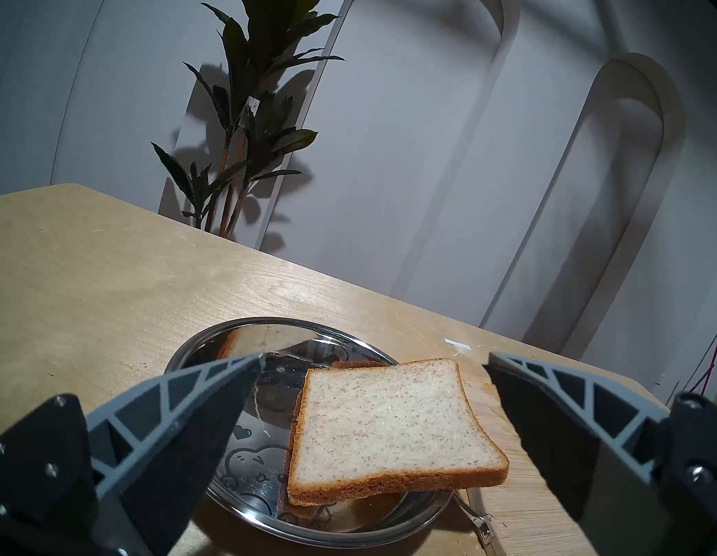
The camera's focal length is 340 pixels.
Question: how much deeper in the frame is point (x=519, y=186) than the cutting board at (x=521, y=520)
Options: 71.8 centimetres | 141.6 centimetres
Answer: 141.6 centimetres

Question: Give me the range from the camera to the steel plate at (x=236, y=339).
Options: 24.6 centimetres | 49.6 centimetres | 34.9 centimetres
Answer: 24.6 centimetres

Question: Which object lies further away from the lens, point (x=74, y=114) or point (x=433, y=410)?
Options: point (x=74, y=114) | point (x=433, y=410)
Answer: point (x=74, y=114)

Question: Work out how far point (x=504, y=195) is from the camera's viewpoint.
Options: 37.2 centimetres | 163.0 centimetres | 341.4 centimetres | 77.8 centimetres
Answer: 163.0 centimetres

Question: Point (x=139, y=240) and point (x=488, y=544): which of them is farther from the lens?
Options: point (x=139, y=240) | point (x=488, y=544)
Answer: point (x=139, y=240)

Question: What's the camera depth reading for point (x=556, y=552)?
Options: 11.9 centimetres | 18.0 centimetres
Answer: 18.0 centimetres

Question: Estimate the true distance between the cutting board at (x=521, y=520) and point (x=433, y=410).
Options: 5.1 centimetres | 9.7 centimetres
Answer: 9.7 centimetres

